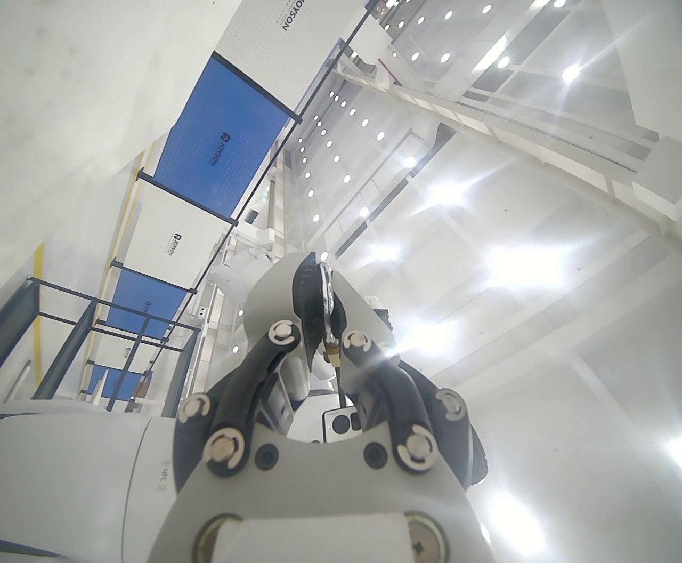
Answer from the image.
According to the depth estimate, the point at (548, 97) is 14.6 feet from the camera.
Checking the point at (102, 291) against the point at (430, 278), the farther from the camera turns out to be the point at (430, 278).
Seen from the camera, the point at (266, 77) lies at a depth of 7.5 feet.
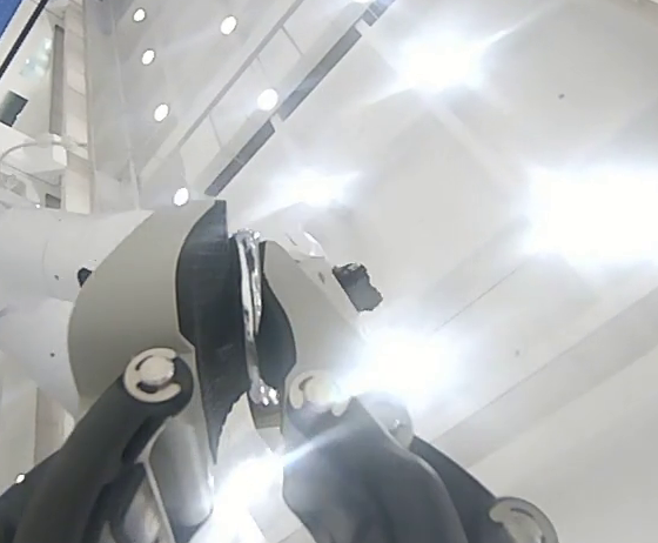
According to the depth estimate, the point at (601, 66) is 17.6 feet from the camera.
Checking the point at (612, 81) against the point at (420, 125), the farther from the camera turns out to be the point at (420, 125).
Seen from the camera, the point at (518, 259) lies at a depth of 17.3 feet.
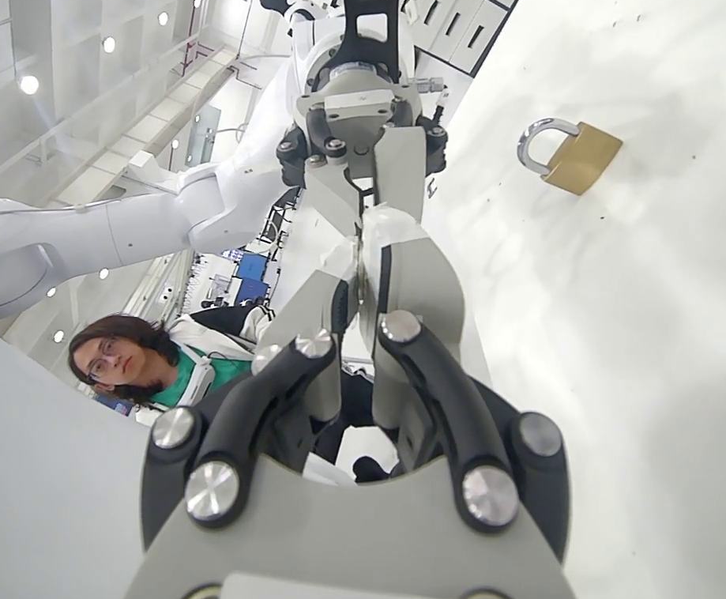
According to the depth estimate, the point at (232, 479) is 0.2 feet from the camera.
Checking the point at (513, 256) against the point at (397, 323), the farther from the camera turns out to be the point at (513, 256).
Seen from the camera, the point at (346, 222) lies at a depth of 0.6 feet.
